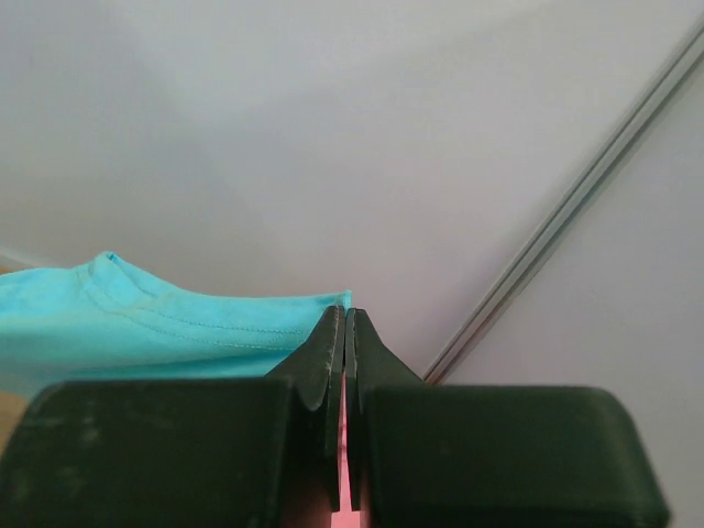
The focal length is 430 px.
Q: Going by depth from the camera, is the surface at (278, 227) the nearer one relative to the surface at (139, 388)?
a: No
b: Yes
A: a
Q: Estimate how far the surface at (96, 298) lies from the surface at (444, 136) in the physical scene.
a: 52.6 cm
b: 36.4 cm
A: a
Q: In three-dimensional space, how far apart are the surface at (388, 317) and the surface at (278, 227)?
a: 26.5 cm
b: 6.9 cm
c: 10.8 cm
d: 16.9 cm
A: a
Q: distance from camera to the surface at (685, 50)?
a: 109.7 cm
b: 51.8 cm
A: b
